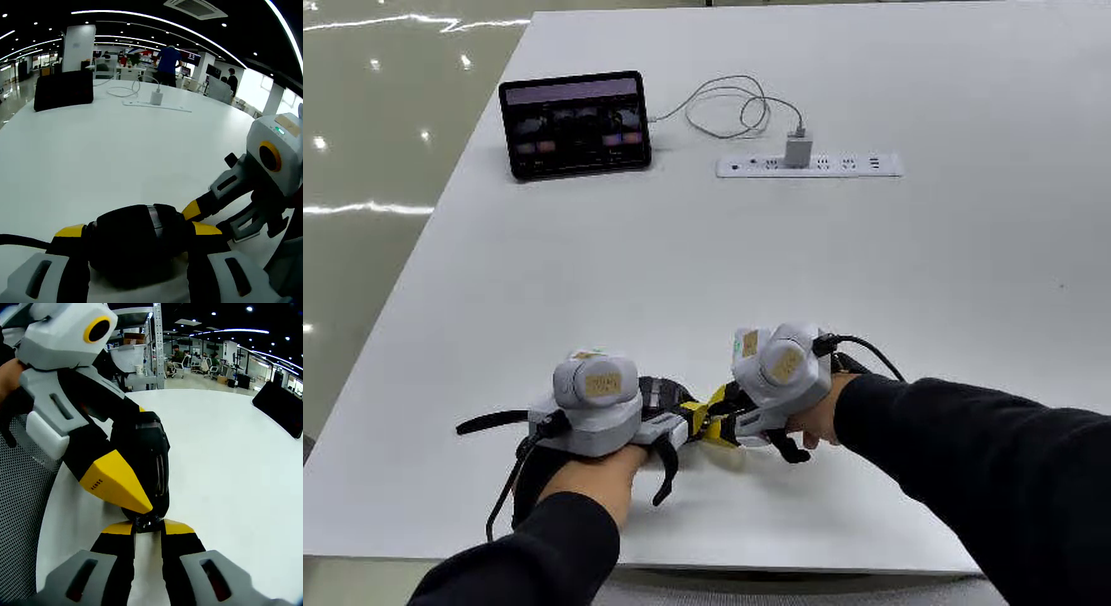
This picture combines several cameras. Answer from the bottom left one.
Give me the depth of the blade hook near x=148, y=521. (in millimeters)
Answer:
111
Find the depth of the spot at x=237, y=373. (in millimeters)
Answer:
3347
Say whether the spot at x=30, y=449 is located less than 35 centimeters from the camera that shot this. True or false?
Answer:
true
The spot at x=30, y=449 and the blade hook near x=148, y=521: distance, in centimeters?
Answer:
21.0
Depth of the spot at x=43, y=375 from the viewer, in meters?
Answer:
0.061
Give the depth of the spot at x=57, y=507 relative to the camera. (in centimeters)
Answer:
13.1
